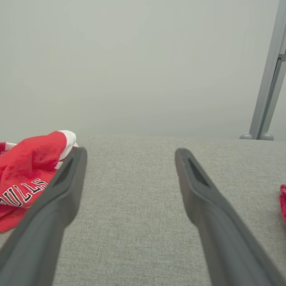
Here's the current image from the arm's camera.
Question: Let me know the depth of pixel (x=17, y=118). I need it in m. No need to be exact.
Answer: 0.83 m

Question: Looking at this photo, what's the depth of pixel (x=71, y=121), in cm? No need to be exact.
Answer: 81 cm

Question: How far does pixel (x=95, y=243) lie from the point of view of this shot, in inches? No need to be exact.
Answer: 10 in

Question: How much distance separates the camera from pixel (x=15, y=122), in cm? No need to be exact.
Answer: 84 cm

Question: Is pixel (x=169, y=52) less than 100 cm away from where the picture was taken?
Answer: Yes

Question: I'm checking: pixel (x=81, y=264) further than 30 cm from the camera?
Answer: No

